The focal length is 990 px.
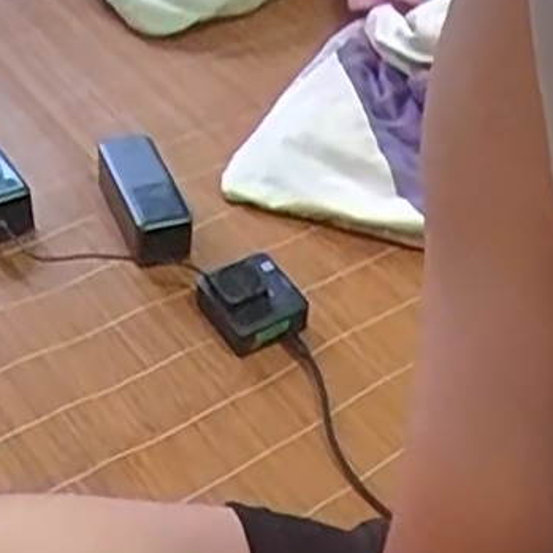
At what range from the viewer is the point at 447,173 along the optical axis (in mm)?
319

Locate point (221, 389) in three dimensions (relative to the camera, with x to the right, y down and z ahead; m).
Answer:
(-0.045, 0.091, 0.805)

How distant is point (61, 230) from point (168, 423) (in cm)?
22.9

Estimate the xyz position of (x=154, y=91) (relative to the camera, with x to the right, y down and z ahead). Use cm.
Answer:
(-11.8, -18.0, 97.3)

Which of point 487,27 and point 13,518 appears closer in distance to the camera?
point 487,27

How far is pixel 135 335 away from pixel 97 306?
40 millimetres

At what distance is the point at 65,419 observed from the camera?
77.2cm

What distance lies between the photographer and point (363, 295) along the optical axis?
89.4cm

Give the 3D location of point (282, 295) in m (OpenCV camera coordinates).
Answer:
(0.005, 0.016, 0.831)

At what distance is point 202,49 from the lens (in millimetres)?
1041

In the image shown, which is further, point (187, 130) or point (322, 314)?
point (187, 130)

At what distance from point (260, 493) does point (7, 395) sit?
222 mm

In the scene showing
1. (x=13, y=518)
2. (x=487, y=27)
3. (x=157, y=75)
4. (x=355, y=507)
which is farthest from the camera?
(x=157, y=75)

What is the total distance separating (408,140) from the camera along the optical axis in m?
1.015

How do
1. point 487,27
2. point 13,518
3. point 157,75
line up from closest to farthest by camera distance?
point 487,27 → point 13,518 → point 157,75

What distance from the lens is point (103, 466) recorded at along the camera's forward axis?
74.7 cm

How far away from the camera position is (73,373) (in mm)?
832

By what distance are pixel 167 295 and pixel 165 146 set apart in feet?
0.620

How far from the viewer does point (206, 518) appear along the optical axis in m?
0.524

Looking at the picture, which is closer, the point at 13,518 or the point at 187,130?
the point at 13,518

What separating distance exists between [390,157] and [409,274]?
134 mm

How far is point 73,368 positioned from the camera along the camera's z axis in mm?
833

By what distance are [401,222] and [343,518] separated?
31.8 centimetres
